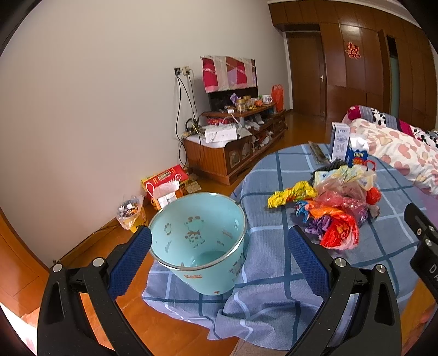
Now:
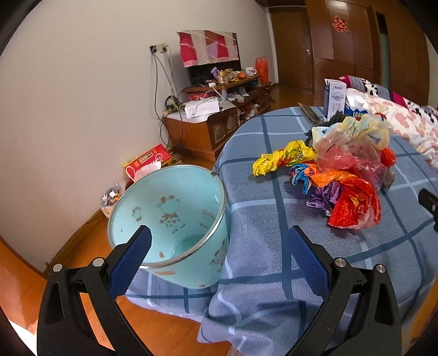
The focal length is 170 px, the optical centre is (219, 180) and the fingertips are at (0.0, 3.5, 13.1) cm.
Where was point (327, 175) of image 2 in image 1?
[322, 210]
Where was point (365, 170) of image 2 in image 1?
[349, 207]
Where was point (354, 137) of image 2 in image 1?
[345, 182]
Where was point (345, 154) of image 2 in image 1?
[334, 196]
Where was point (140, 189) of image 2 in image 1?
[173, 209]
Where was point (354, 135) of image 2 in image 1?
[346, 180]
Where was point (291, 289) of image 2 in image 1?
[290, 290]
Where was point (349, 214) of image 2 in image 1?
[335, 239]
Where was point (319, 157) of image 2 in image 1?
[315, 198]
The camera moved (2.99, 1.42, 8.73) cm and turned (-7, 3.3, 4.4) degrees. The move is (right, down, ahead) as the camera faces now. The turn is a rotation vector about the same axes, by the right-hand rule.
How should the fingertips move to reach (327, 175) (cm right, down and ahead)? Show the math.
Same point in image 1: (322, 210)
Lens distortion: too large to triangulate
Estimated depth ≈ 18.8 cm
Right of the camera ≈ 14.1 cm
Down from the camera ≈ -0.6 cm
From the fingertips = (right, down, depth) − fingertips = (14.1, -0.6, 18.8) − (0.0, 3.5, 13.1) = (14.1, -4.1, 5.7) cm
Would the fingertips close on that exact spot? no
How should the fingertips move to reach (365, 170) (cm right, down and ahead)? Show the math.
Same point in image 1: (349, 207)
Lens distortion: significant, but it mostly cancels in the depth
With the camera's turn undone = (349, 207) rotated by (7, -3.3, -4.4) degrees = (334, 176)
Shift in x = 334 − 365 = -31 px
Pixels from centre = 334 − 219 = 115 px
Depth = (focal length × move right − pixels from centre × move ahead) / shift = (170 × 2.99 − 115 × 8.73) / (-31) = (508.3 − 1003.95) / (-31) = -495.65 / (-31) = 16.0 cm
Right of the camera ≈ 19.0 cm
Down from the camera ≈ -1.3 cm
From the fingertips = (right, down, depth) − fingertips = (19.0, -1.3, 16.0) − (0.0, 3.5, 13.1) = (19.0, -4.8, 2.9) cm
Would the fingertips close on that exact spot? no
